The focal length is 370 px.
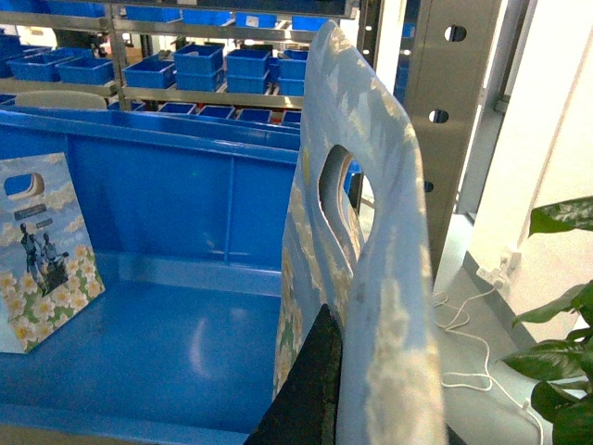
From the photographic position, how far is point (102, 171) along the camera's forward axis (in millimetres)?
421

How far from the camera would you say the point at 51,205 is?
0.355 meters

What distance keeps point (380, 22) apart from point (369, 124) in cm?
85.3

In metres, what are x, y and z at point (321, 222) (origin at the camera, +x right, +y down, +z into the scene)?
(0.005, -0.003, 0.106)

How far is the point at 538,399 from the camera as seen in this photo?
1.018m

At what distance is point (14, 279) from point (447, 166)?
0.362 metres

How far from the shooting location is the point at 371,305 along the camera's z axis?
0.069 m

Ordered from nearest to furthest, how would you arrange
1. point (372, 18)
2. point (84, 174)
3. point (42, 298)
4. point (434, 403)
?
point (434, 403), point (42, 298), point (84, 174), point (372, 18)

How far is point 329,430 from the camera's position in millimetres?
64

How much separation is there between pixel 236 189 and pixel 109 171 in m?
0.144

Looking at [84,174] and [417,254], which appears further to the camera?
[84,174]

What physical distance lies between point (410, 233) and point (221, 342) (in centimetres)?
36.1

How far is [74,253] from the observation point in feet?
1.257

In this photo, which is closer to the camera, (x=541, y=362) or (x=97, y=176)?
(x=97, y=176)

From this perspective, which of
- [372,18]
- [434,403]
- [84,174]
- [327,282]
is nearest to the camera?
[434,403]

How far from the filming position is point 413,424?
51 mm

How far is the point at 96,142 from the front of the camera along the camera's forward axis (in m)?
0.407

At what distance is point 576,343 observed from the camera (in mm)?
929

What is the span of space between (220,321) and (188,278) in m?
0.081

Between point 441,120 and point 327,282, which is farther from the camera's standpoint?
point 441,120

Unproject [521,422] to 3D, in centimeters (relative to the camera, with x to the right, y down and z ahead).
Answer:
(74.3, 65.8, 129.4)

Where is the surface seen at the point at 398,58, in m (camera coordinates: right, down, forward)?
(0.064, -0.119, 0.255)

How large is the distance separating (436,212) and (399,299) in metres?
0.234
